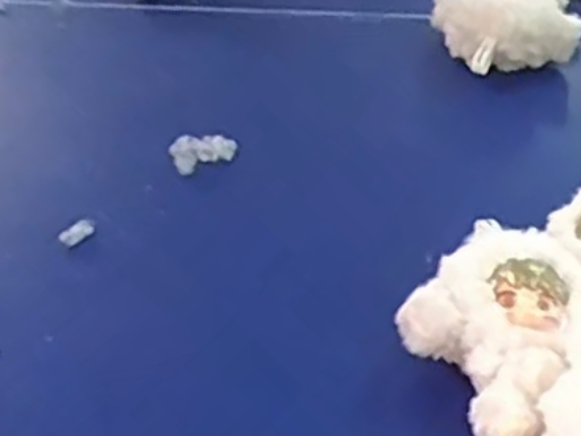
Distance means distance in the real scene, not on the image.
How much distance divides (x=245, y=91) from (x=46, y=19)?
200 millimetres

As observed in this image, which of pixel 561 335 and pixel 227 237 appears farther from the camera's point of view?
pixel 227 237

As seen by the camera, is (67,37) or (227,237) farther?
(67,37)

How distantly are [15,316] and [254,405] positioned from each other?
0.158 meters

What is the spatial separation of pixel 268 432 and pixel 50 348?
140mm

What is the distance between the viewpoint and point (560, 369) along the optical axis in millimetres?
472

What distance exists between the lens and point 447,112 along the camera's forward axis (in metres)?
0.770

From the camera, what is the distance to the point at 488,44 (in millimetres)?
738

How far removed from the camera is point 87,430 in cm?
51.4

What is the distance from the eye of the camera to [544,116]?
0.745m

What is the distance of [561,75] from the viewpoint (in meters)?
0.779

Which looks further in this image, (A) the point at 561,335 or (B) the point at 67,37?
(B) the point at 67,37

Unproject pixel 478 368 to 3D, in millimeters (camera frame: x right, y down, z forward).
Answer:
(102, 82, 497)

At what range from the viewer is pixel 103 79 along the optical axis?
0.784m

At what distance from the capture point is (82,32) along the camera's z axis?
0.834 meters

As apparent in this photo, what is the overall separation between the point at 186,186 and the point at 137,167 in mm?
38

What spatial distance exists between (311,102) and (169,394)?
349 mm

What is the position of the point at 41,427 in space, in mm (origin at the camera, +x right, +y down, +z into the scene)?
(-135, 114, 517)

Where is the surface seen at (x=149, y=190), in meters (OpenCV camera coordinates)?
(-0.101, -0.020, 0.671)

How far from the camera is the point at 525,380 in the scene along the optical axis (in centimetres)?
48.2

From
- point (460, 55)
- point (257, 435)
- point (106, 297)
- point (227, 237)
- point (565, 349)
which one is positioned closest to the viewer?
point (565, 349)

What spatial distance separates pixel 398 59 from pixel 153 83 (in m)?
0.215

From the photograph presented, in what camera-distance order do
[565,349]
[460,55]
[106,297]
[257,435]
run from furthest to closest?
1. [460,55]
2. [106,297]
3. [257,435]
4. [565,349]
